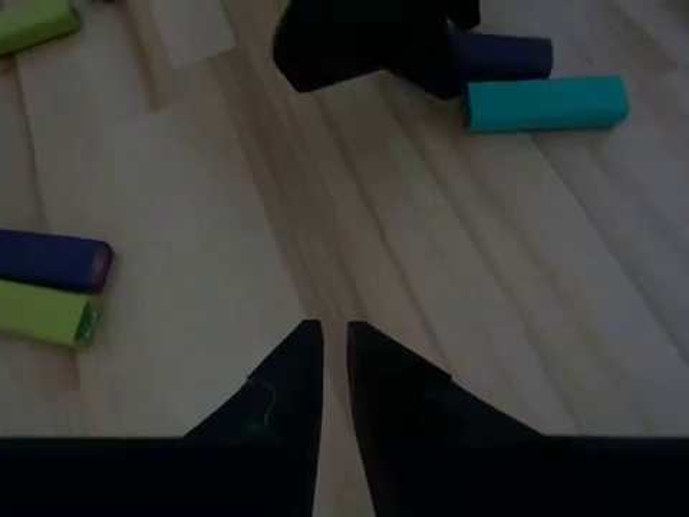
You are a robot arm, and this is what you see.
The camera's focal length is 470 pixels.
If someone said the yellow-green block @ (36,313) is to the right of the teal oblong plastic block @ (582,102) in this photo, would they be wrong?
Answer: yes
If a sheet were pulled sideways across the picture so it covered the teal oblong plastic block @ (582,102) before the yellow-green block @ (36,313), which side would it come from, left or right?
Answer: right
